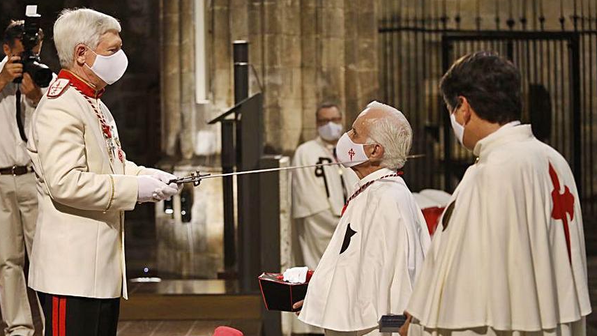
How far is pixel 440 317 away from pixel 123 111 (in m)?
24.6

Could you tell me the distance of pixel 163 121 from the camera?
21.2 meters

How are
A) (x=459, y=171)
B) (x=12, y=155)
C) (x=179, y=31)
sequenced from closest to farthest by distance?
(x=12, y=155) → (x=179, y=31) → (x=459, y=171)

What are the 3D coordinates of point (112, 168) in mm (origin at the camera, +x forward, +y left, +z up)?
(7738, 669, -1)

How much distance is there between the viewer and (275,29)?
790 inches

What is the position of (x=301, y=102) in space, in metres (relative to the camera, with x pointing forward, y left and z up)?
(20.36, -0.03, 0.62)

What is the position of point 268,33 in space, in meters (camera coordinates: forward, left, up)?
(20.03, 0.28, 1.26)

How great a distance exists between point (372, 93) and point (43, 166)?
1443 cm

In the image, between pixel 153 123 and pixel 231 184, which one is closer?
pixel 231 184

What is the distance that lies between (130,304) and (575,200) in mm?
8987

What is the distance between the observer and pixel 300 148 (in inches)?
660

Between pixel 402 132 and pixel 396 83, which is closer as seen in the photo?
pixel 402 132

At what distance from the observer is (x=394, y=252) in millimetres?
7602

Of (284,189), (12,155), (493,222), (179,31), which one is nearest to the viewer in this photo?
(493,222)

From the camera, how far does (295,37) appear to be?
2030cm

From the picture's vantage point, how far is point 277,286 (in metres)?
8.14

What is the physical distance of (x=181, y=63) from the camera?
21.0 meters

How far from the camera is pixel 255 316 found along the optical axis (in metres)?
14.4

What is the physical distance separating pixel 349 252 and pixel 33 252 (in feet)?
3.69

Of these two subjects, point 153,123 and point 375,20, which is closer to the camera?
point 375,20

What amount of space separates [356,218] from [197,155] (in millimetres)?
12881

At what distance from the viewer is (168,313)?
14718mm

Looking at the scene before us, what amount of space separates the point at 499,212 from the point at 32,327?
671 centimetres
